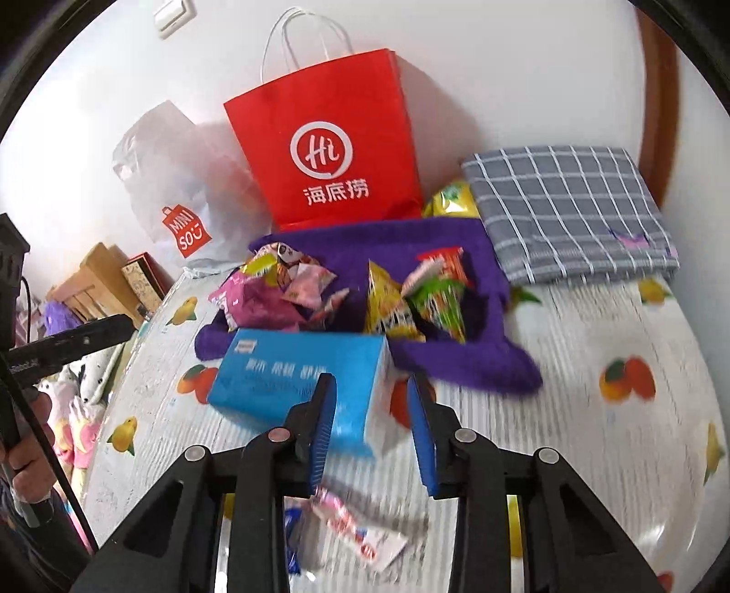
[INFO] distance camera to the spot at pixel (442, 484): 6.3 centimetres
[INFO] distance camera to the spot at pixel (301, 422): 8.4 centimetres
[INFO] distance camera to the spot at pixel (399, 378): 25.6 centimetres
